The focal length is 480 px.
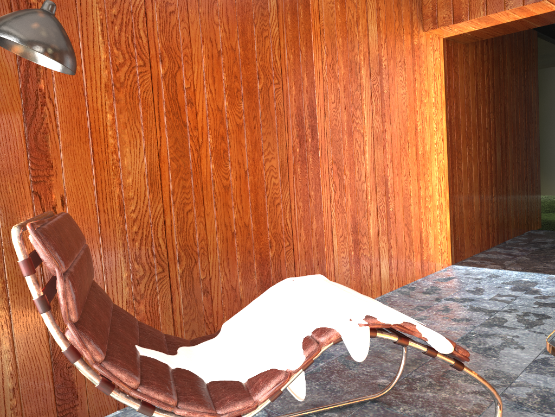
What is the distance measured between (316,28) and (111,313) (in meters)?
2.13

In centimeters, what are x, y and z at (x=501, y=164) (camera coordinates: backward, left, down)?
(-505, -235, -46)

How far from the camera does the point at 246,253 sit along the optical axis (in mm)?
2515

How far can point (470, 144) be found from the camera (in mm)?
4487

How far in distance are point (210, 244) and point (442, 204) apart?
248 centimetres

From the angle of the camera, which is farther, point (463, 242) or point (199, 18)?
point (463, 242)

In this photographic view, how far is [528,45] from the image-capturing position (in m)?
5.60

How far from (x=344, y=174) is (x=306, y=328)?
1878 mm

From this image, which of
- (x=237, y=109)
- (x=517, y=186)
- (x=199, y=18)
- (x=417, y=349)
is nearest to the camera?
(x=417, y=349)

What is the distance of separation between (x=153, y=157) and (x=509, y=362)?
1.87 m

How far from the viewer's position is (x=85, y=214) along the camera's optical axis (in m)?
1.91

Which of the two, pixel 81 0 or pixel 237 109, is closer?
pixel 81 0

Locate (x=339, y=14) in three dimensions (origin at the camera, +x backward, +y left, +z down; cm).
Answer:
(-305, -39, -123)

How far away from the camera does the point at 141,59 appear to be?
207cm

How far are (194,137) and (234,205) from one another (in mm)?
408

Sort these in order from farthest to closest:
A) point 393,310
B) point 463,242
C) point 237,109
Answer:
point 463,242
point 237,109
point 393,310

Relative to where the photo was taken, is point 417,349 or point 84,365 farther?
point 417,349

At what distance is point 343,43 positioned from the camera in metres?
3.08

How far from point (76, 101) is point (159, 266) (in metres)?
0.77

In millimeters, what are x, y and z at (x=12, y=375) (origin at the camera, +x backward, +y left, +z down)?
(-1723, 951, 598)

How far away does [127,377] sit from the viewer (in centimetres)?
112

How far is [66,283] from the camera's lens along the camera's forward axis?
107 cm

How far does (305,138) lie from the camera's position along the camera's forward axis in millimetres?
2840
